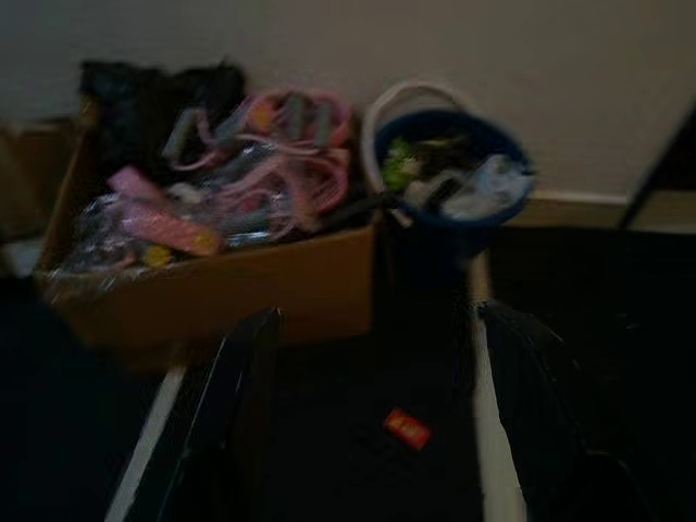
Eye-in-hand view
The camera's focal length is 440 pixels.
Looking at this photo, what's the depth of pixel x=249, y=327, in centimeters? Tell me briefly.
From the viewpoint of this photo, pixel x=249, y=327 is 9.3 centimeters away.
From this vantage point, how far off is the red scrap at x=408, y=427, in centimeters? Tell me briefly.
The red scrap at x=408, y=427 is at a depth of 83.8 centimeters.
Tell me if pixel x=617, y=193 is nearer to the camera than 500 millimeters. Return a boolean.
False
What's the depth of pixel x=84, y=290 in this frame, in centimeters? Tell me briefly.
Along the camera's viewing axis, pixel x=84, y=290 is 62.7 centimeters out.
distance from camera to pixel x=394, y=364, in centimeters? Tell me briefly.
The camera sees pixel x=394, y=364 at a depth of 92.5 centimeters.
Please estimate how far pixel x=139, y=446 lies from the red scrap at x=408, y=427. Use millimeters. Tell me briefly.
The red scrap at x=408, y=427 lies at a distance from pixel x=139, y=446 of about 502 millimeters.
